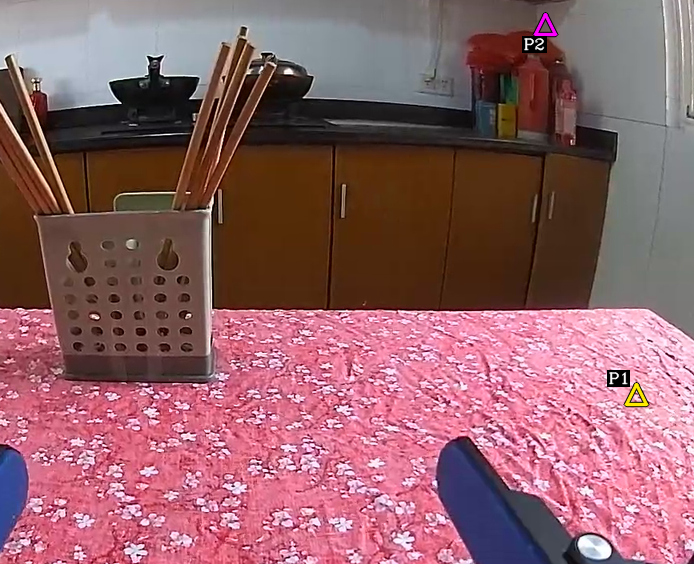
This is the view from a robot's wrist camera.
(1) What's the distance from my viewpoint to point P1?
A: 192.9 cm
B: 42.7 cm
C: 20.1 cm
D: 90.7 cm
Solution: B: 42.7 cm
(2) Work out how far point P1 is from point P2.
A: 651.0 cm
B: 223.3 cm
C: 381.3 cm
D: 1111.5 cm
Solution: B: 223.3 cm
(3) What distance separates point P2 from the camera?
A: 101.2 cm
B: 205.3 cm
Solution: B: 205.3 cm
